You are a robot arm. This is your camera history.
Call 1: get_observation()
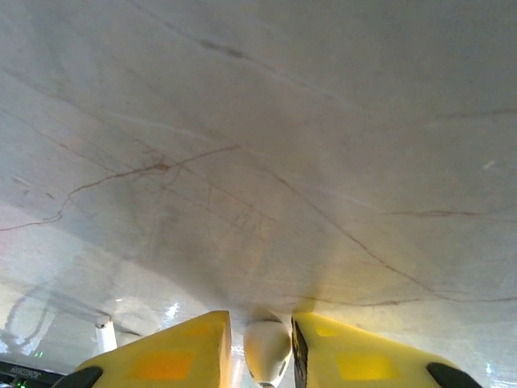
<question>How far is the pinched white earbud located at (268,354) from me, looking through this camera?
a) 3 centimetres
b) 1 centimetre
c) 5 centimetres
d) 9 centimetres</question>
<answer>d</answer>
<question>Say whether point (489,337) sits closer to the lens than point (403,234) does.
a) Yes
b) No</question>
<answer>b</answer>
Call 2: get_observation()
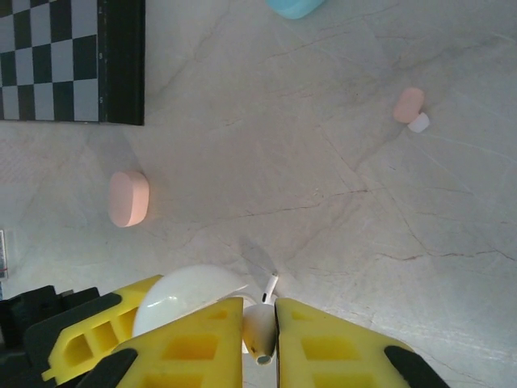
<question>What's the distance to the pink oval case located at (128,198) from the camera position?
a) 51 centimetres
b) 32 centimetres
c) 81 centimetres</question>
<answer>b</answer>
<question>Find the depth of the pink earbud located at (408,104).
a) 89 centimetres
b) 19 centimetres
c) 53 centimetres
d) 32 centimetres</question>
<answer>b</answer>
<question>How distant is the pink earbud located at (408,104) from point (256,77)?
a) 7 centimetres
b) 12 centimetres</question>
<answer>b</answer>
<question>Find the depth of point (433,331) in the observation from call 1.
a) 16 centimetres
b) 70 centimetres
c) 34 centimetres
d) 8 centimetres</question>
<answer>d</answer>
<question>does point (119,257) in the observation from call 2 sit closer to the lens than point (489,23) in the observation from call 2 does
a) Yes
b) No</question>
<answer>b</answer>
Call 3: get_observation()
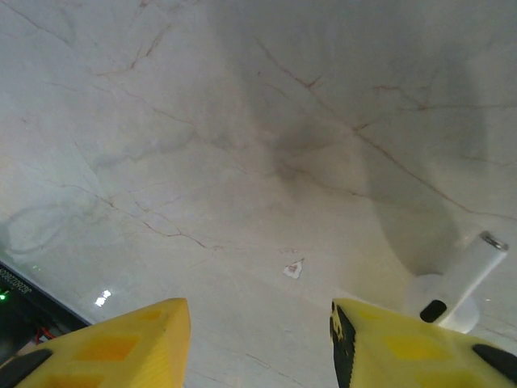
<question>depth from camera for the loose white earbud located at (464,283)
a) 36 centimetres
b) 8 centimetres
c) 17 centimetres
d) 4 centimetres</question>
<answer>b</answer>
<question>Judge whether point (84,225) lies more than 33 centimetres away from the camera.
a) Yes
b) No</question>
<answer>b</answer>
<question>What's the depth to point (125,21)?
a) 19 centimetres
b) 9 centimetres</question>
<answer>b</answer>
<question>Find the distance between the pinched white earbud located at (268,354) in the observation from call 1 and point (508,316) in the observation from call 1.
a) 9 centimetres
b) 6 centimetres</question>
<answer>b</answer>
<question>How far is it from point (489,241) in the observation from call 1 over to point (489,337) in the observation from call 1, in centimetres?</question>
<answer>4 centimetres.</answer>
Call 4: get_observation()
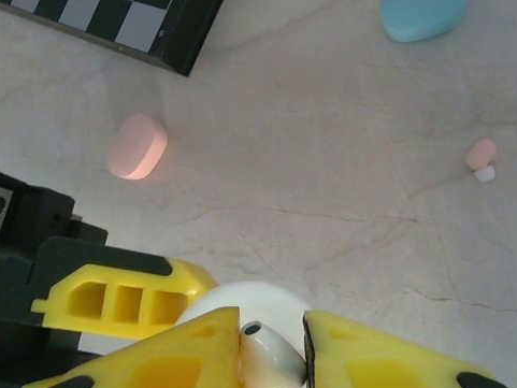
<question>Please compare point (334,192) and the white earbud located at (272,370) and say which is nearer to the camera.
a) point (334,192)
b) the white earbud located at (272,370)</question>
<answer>b</answer>
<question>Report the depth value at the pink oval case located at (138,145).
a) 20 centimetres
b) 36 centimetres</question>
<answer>b</answer>
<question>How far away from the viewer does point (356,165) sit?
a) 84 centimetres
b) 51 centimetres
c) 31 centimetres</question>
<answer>c</answer>
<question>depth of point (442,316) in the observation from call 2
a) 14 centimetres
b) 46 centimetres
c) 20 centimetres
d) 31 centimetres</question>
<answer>c</answer>
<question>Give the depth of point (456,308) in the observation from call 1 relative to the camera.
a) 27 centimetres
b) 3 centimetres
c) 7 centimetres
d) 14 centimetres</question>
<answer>c</answer>
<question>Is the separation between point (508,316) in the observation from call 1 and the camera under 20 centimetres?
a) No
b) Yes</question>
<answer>b</answer>
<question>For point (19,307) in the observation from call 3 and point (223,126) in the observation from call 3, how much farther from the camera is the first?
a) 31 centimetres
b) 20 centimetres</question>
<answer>b</answer>
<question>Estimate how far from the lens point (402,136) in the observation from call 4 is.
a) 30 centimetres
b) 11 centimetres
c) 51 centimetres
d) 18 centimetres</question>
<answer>a</answer>
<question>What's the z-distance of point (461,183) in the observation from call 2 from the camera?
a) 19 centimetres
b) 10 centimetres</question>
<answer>a</answer>
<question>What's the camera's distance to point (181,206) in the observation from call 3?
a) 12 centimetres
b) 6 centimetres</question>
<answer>a</answer>
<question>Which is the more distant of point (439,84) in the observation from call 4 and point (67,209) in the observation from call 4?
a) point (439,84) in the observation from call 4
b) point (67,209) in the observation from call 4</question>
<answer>a</answer>
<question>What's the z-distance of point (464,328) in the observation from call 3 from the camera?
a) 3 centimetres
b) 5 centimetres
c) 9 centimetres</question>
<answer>c</answer>
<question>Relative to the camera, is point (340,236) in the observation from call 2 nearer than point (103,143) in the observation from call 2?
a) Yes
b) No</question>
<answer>a</answer>
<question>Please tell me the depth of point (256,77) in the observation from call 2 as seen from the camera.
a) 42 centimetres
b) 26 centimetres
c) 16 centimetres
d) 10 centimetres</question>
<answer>b</answer>
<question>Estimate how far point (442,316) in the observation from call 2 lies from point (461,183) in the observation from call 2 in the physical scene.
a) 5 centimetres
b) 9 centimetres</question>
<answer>b</answer>
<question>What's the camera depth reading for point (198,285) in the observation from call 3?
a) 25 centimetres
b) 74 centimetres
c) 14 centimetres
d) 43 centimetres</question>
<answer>c</answer>
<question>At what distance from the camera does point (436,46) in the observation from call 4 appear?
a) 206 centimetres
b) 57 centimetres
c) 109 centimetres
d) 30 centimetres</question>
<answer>d</answer>
